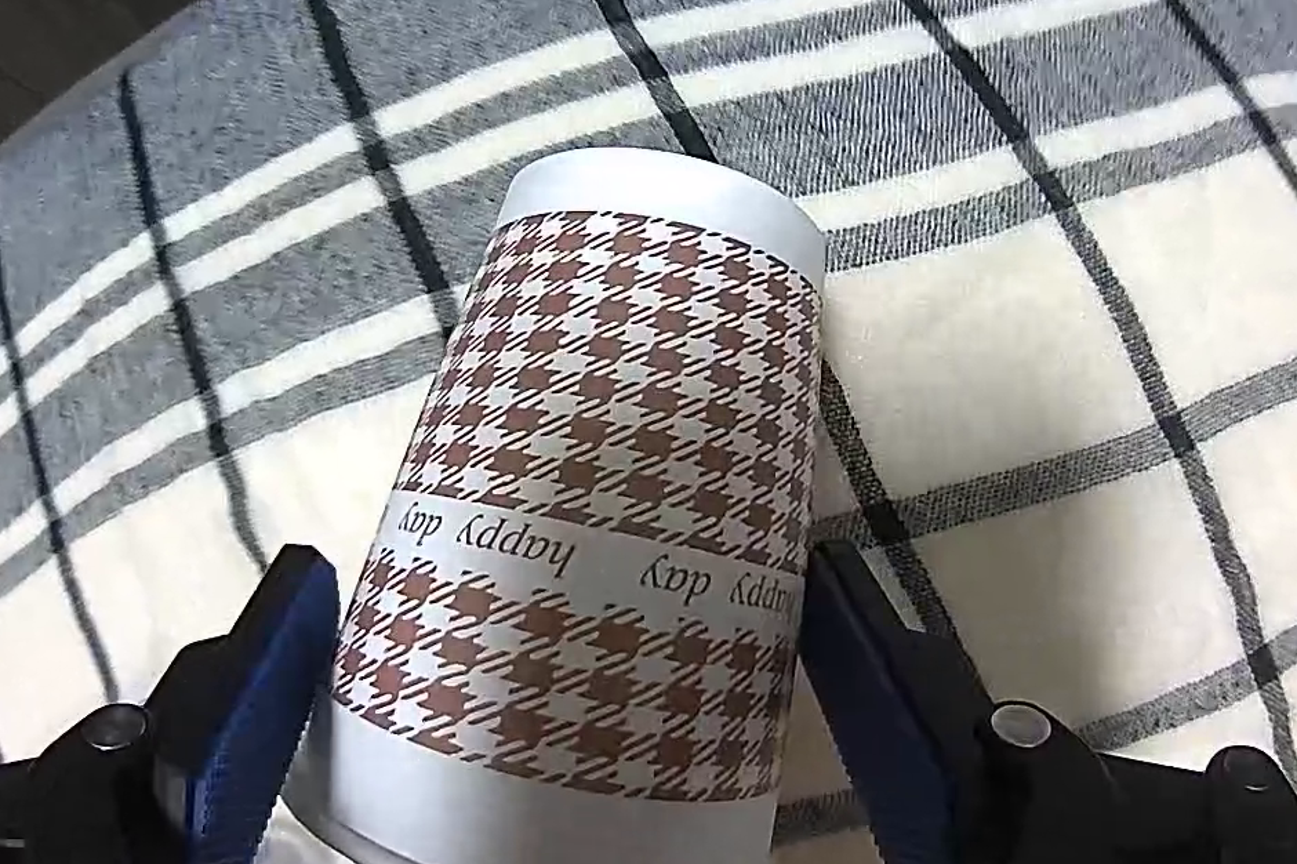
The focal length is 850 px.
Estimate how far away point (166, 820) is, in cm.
6.3
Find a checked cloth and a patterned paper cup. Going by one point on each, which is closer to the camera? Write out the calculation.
Checked cloth: at (1161, 458), depth ~ 13.3 cm
Patterned paper cup: at (548, 732), depth ~ 8.1 cm
Depths: 8.1 < 13.3
Closer: patterned paper cup
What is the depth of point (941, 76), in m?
0.158
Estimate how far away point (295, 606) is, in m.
0.093
